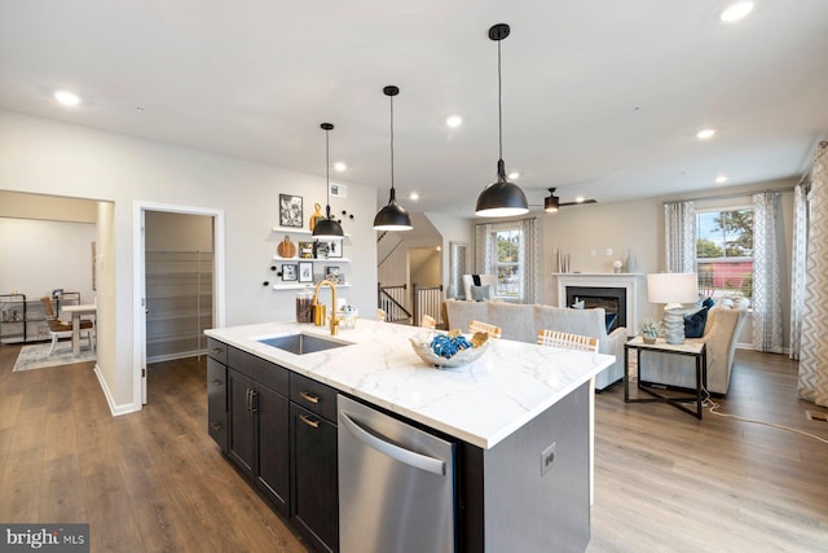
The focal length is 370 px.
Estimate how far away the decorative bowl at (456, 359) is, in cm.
168.3
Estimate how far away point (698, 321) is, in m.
4.01
